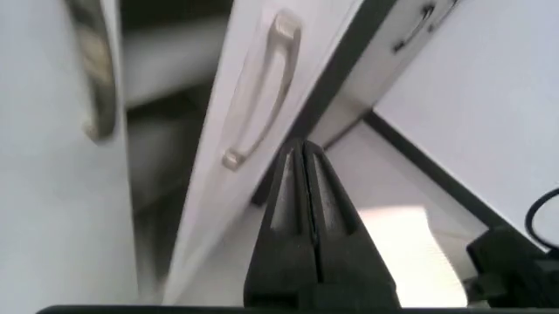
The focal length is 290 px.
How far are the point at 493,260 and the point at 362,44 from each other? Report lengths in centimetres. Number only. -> 28.4
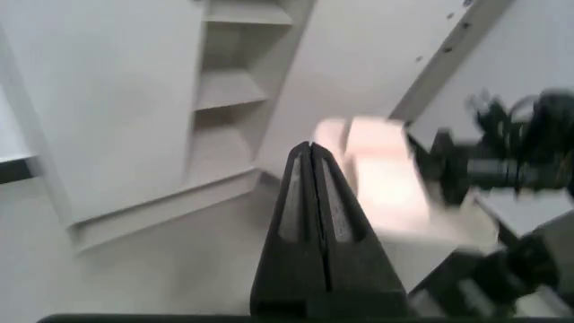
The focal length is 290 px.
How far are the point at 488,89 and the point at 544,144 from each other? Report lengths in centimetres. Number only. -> 111.2
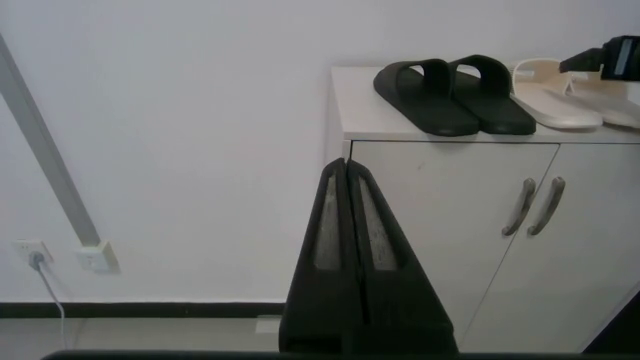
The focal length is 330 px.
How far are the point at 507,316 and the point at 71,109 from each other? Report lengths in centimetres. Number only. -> 85.4
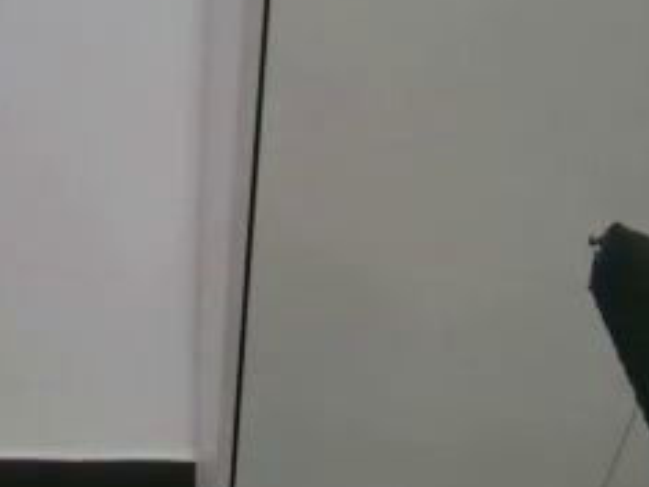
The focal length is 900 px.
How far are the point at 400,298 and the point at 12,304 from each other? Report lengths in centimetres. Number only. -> 40.1
